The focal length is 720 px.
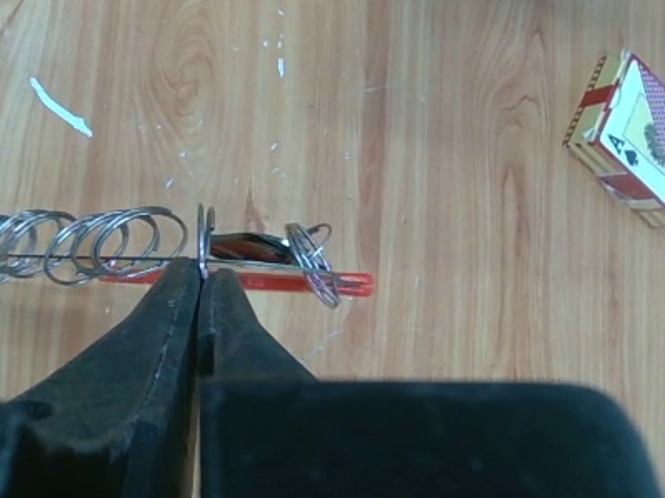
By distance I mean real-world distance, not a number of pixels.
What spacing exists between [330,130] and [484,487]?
0.32m

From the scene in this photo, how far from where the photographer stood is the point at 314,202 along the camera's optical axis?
34.6 centimetres

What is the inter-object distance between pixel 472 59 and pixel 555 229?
0.11 m

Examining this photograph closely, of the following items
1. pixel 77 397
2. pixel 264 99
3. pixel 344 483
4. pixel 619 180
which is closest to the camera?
pixel 344 483

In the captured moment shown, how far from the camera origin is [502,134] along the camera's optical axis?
16.07 inches

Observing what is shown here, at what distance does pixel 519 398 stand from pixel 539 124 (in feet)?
1.34

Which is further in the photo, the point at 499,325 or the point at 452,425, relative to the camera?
the point at 499,325

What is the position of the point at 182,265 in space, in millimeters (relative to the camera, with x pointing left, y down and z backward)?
(32, 3, -147)

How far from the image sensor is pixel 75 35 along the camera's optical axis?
0.28m

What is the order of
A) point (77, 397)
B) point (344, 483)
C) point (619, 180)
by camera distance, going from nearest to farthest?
point (344, 483)
point (77, 397)
point (619, 180)

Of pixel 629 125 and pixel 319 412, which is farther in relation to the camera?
pixel 629 125

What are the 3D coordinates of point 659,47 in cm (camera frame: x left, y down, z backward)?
(-20.5, -12.9, -47.7)

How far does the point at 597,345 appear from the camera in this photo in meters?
0.45

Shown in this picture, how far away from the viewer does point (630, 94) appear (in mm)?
431

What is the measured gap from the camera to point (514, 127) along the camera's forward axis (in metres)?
0.41

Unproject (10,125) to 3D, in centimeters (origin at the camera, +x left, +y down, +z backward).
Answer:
(13.0, -4.9, -27.1)

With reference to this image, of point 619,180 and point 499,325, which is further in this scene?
point 619,180

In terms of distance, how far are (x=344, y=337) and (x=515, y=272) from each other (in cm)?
11.5

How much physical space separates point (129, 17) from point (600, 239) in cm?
30.3

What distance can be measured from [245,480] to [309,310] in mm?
313

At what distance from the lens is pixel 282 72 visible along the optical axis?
0.34m

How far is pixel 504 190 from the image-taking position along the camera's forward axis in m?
0.41

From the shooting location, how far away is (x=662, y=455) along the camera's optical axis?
47.6 centimetres
